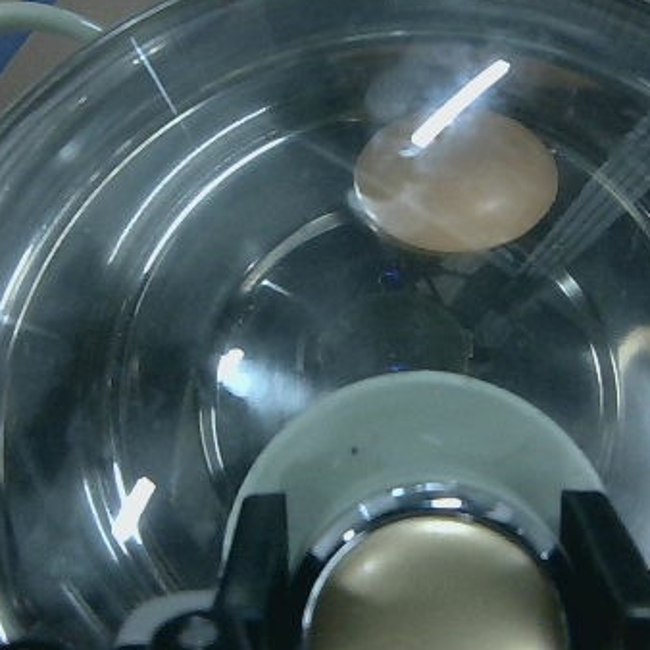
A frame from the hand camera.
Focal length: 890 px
- Looking through the gripper camera, what's the vertical distance between the gripper's aim line and the lid?
- up 1.8 cm
- What's the approach distance from the fingertips to the egg?
- 11.0 cm
- Tell me whether the jaws would still fall short of the lid once pushed 10 cm along their axis.
- no
- How far is the fingertip position from the beige knob?
- 2.7 cm
- Find the gripper displacement, left-right and up-down in the camera view, that aligns it with the egg.
- right 1.6 cm / up 5.8 cm
- Which side of the fingers is the lid on, and how far over?
- left 8.4 cm
